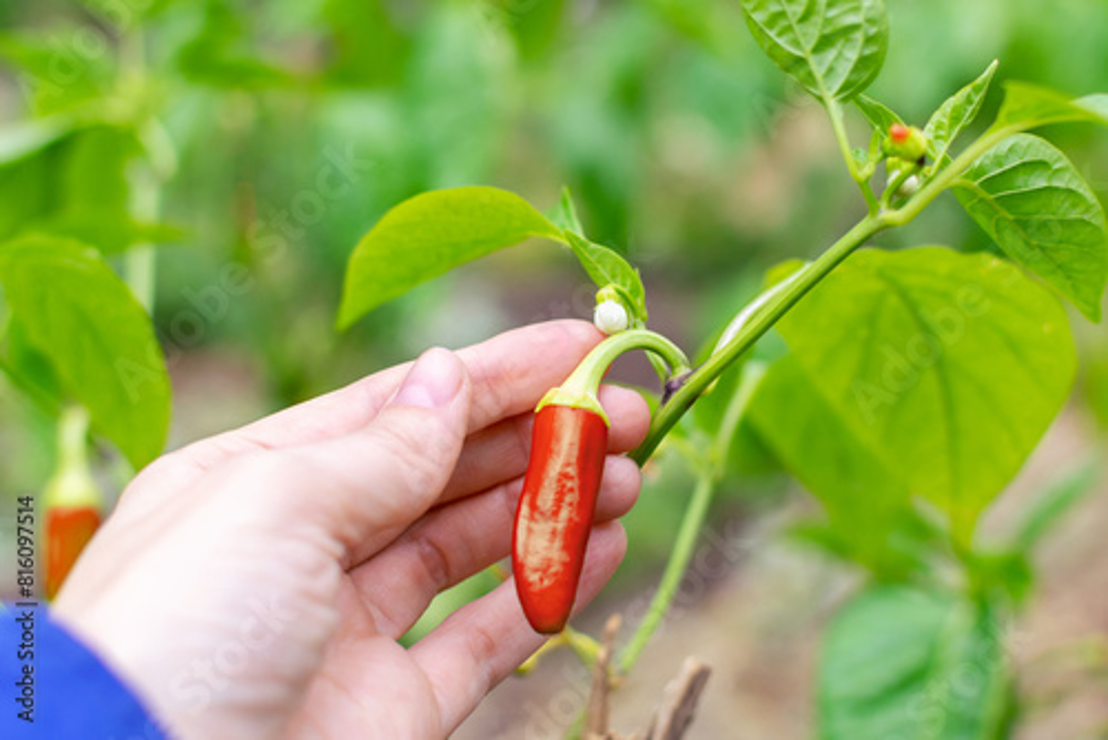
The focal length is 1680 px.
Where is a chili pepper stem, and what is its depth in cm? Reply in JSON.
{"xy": [606, 360], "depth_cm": 39.3}
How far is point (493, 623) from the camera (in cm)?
45.2
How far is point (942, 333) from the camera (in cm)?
45.5
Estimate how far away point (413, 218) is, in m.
0.410
